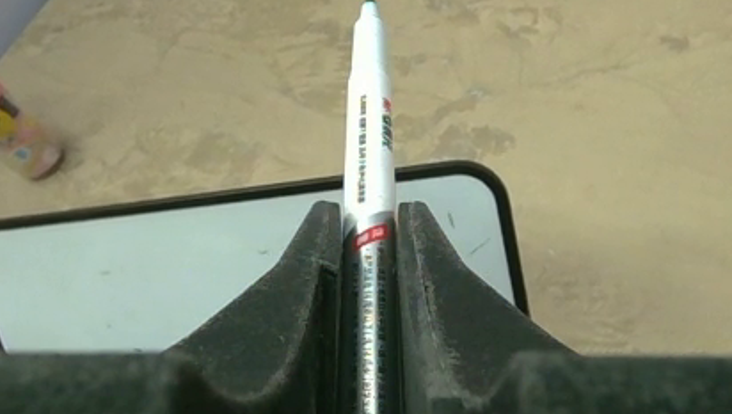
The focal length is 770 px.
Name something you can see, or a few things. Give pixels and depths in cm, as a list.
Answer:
- marker (372, 144): 15.8 cm

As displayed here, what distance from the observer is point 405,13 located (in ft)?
2.281

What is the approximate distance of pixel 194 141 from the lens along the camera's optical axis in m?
0.686

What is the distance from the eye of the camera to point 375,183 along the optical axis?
149 mm

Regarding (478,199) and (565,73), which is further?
(565,73)

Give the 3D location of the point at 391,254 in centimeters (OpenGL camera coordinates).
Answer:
(0.4, -0.8, -13.2)

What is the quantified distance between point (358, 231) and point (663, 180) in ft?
1.445

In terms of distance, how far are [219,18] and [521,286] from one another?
529 mm

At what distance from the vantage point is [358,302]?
121 mm

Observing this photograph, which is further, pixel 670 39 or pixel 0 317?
pixel 670 39

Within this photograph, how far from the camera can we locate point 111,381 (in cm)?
3.5

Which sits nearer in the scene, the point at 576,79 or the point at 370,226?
the point at 370,226

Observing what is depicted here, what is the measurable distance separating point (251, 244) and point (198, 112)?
35.8 centimetres

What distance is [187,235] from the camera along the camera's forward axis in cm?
38.3

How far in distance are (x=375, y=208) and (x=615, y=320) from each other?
38.0 centimetres

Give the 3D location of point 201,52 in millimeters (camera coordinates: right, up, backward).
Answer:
(-162, 153, -753)

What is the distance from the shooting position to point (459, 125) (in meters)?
0.604

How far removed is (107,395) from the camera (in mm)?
35
